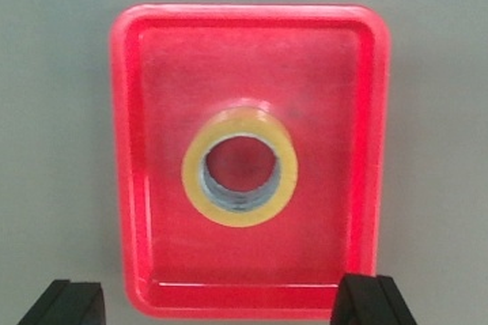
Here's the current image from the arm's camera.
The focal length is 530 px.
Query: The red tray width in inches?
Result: Around 10.4 inches
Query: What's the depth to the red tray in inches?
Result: Around 21.5 inches
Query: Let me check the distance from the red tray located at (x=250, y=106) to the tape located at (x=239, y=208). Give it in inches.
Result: Around 4.1 inches
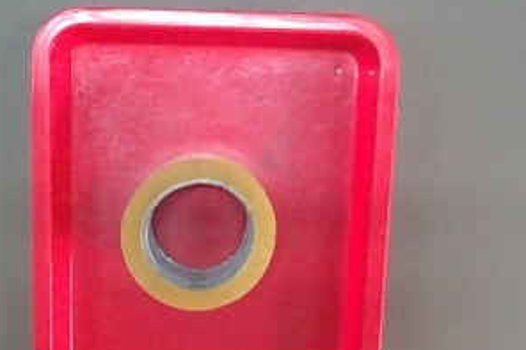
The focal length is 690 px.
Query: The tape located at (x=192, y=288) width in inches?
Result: Around 4.4 inches
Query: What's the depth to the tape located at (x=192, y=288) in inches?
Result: Around 19.9 inches
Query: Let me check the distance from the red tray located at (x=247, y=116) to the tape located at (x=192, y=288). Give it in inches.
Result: Around 5.4 inches
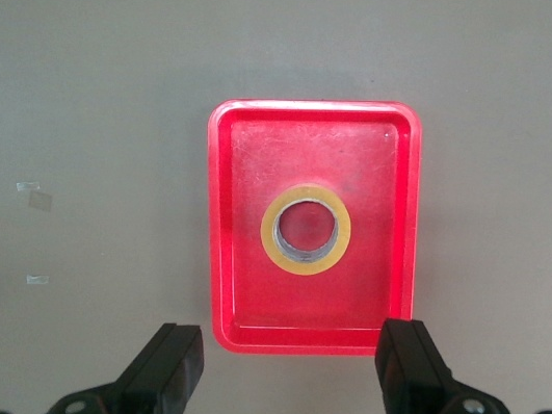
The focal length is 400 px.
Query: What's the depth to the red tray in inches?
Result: Around 21.2 inches
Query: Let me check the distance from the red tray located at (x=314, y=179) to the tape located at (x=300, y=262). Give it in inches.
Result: Around 4.4 inches
